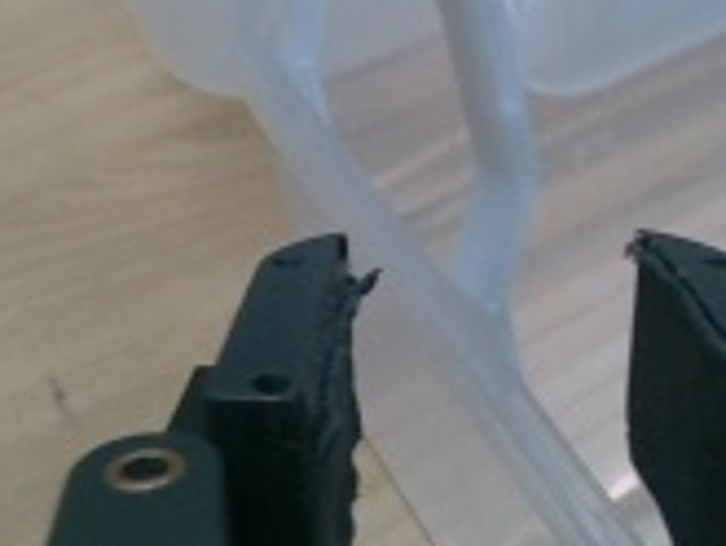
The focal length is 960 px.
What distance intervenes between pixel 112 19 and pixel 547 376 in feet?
0.615

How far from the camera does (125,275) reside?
0.857ft

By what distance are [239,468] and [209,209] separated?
0.665ft

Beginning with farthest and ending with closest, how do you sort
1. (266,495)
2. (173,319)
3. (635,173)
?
1. (635,173)
2. (173,319)
3. (266,495)

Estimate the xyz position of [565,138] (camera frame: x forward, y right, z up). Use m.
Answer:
(0.286, 0.061, 0.041)

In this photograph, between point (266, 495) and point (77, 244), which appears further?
point (77, 244)

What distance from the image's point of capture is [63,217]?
0.893 feet

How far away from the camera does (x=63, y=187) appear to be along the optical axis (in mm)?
279

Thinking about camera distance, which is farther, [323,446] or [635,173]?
[635,173]

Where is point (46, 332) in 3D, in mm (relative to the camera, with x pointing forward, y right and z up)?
(251, -82, -15)

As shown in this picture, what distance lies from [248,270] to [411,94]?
80 millimetres

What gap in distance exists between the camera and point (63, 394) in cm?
24.1

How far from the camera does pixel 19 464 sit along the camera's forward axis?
23.0 centimetres

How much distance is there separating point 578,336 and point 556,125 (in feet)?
0.246

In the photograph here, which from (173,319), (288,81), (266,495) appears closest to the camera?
(266,495)

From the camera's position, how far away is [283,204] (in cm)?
27.5

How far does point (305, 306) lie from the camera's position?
89 mm

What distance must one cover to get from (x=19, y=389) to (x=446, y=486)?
0.356 feet

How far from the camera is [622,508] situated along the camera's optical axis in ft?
0.722

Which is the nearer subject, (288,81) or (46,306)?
(288,81)

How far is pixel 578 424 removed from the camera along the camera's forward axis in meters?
0.232

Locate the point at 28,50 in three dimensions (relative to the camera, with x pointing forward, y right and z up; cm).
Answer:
(31.1, -10.8, 7.2)

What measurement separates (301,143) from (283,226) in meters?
0.108
